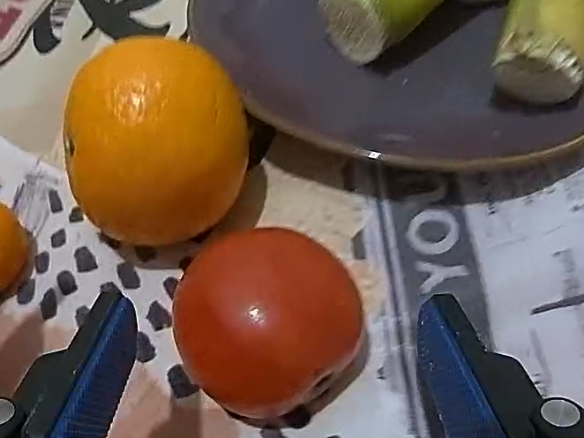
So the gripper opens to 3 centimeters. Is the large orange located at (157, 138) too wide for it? yep
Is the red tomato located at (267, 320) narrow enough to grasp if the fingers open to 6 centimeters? yep
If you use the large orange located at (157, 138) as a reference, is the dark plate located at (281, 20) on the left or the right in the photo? right
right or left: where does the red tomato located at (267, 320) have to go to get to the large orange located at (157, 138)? left
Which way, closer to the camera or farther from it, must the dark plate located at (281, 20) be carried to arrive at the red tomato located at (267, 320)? closer
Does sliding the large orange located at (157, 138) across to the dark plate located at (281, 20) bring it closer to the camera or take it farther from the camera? farther
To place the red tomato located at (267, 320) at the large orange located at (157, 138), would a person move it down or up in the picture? up
